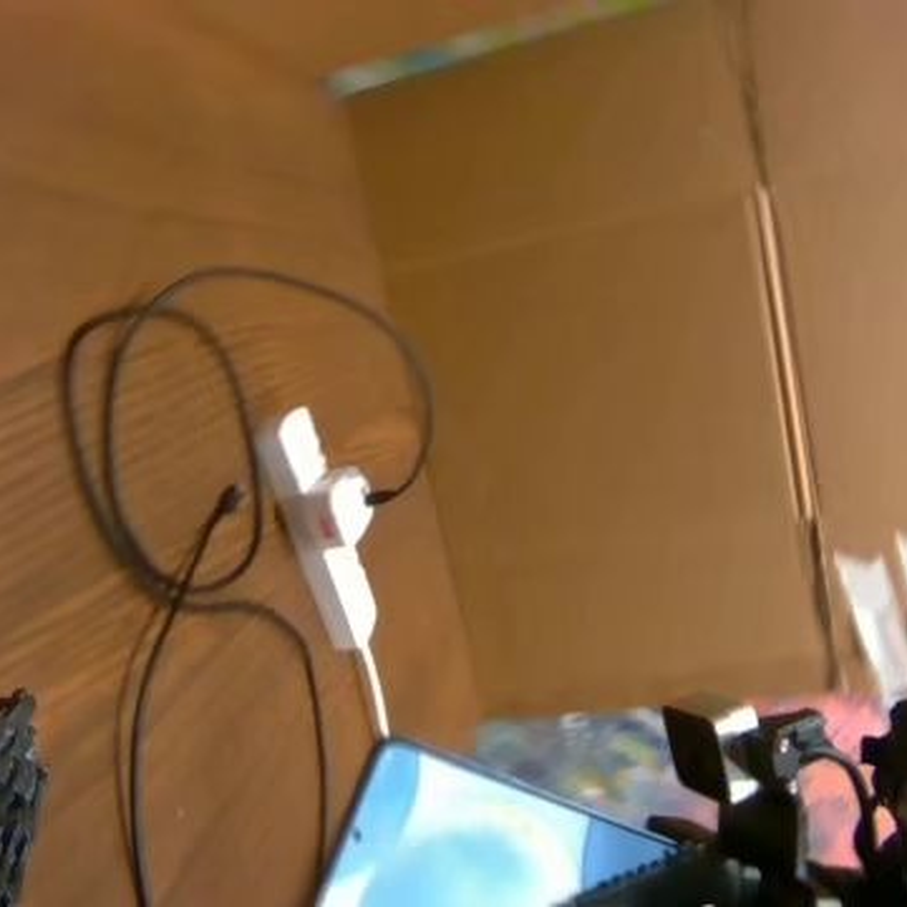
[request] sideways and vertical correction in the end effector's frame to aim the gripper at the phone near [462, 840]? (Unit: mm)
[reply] right: 10 mm and down: 204 mm
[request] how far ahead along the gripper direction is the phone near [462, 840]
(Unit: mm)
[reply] 150 mm
